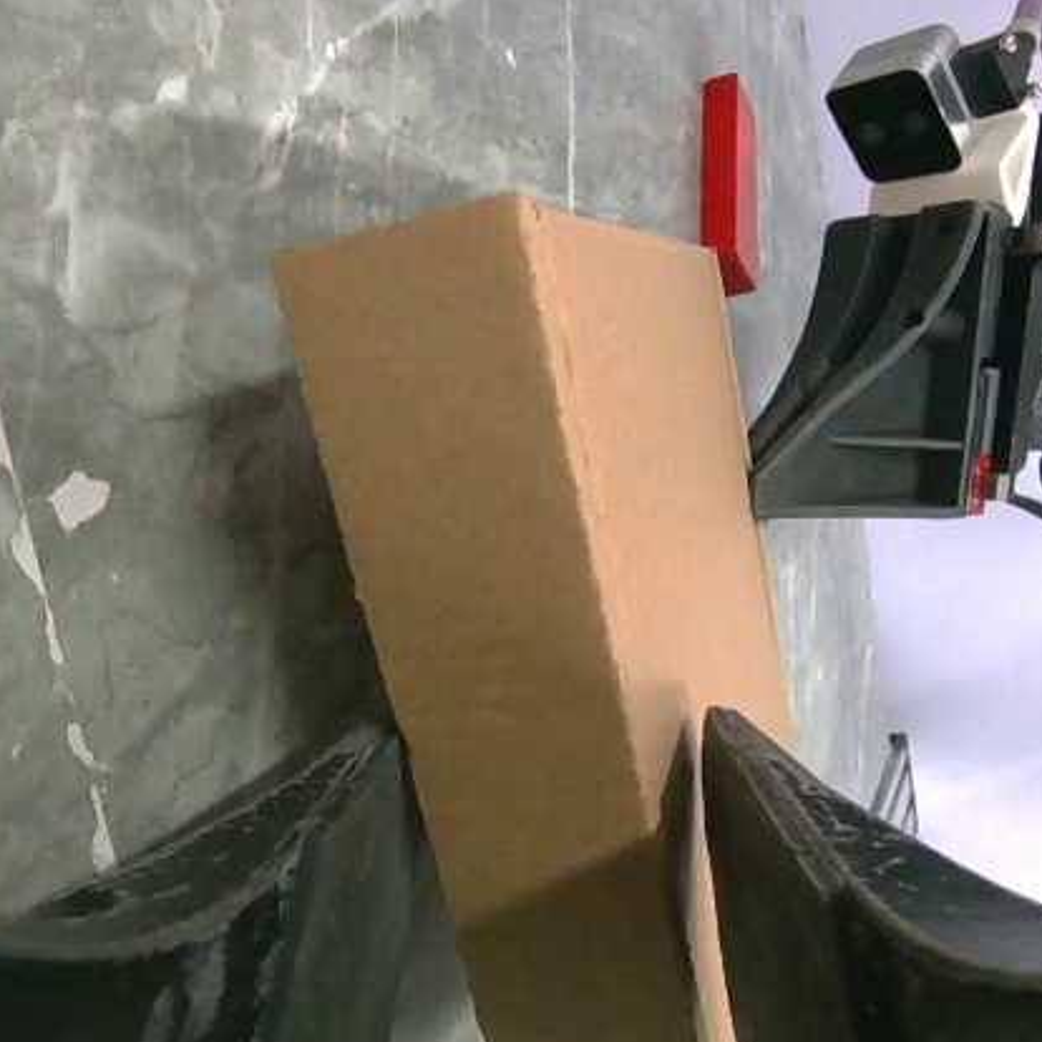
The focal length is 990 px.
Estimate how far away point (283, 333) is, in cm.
16.4
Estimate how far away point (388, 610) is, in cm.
11.9
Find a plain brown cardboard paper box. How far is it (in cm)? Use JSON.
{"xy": [522, 383], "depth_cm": 10.7}
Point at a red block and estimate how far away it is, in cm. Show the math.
Position in the image: (731, 227)
Edge pixels: (731, 74), (731, 295)
Span in pixels = 295 - 74 = 221 px
Physical span ≈ 9.1 cm
Distance = focal length × physical span / span in pixels = 990 × 9.1 / 221 = 40.8 cm
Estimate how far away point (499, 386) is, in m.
0.107
